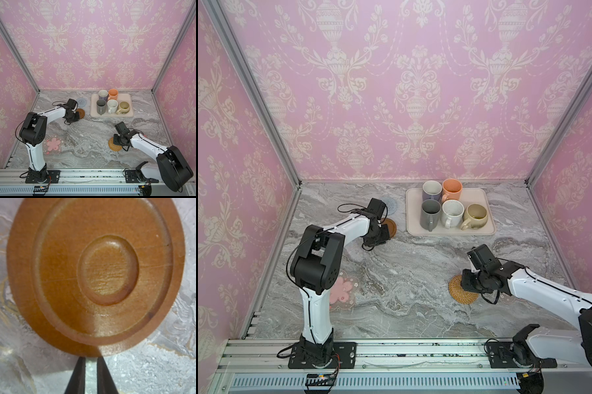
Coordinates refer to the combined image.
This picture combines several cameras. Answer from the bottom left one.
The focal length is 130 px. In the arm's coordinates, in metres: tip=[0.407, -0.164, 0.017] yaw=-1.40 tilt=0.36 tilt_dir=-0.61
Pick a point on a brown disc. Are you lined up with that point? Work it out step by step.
Brown disc: pixel (94, 265)
Spot straight below the gripper: (89, 358)
Error right in the picture ≈ 0.001 m
Error up in the picture ≈ 0.067 m
Picture right, in the arm's axes = (cos(yaw), sin(yaw)) = (cos(-1.40), sin(-1.40)) = (0.170, -0.985)
Picture up, in the arm's axes = (-sin(yaw), cos(yaw)) = (0.985, 0.170)
Move = error right × picture right + error up × picture up = 0.001 × (0.170, -0.985) + 0.067 × (0.985, 0.170) = (0.066, 0.010) m
Target = tip + move = (0.407, -0.164) + (0.066, 0.010) = (0.473, -0.154) m
Length of the move = √(0.066² + 0.010²) = 0.067 m
Lined up (within 0.02 m)? 0.067 ≥ 0.02, so no
